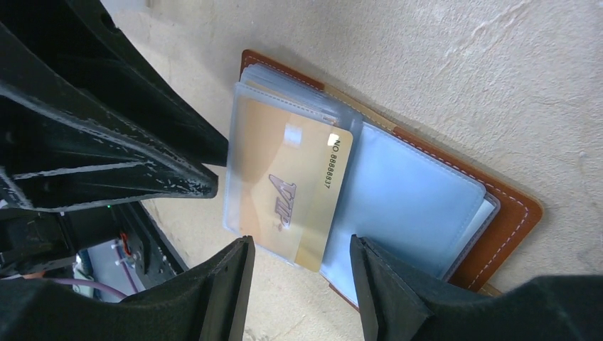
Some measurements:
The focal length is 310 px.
- To get the card holder at pixel (x=518, y=217) out of the picture by the shortest sideways route, do I slide it right or left?
- right
- If the card holder at pixel (x=518, y=217) is the target, which direction of camera turn would correct the aim, right or left?
- right
